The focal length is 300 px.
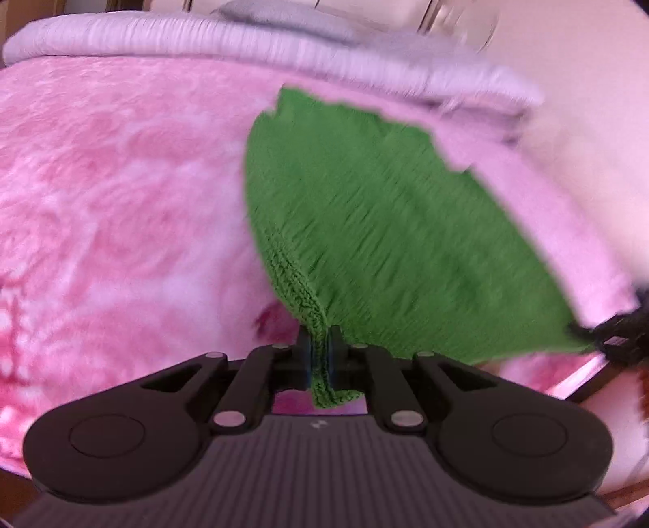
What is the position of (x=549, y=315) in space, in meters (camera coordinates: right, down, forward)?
(0.260, 0.060, 0.272)

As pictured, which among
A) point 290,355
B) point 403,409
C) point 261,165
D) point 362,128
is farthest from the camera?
point 362,128

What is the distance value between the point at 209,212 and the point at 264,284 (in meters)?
0.081

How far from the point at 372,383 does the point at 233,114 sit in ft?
1.407

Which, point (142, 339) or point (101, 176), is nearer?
point (142, 339)

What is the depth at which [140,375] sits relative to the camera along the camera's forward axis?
13.0 cm

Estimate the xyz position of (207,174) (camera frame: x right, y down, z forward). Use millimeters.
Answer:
(-106, -84, 269)

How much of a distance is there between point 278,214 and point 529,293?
0.282m

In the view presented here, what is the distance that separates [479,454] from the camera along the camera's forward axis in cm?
4.6

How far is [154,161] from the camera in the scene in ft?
0.860

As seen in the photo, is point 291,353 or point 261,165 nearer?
point 291,353

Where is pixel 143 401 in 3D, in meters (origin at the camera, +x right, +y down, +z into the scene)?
(-0.043, 0.034, 0.060)

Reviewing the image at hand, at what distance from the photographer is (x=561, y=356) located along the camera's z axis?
248 mm

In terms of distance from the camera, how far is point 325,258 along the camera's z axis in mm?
229

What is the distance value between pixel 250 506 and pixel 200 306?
148 millimetres

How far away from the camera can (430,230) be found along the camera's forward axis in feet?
0.990

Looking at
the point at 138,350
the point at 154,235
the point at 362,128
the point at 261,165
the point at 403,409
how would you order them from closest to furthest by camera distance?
the point at 403,409
the point at 138,350
the point at 154,235
the point at 261,165
the point at 362,128

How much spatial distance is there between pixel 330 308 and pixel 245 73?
601 mm

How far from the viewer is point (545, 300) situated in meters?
0.289

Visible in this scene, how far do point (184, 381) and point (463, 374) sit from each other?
0.083 meters

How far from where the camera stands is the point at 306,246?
0.763 feet

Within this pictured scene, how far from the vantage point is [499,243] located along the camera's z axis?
341 millimetres
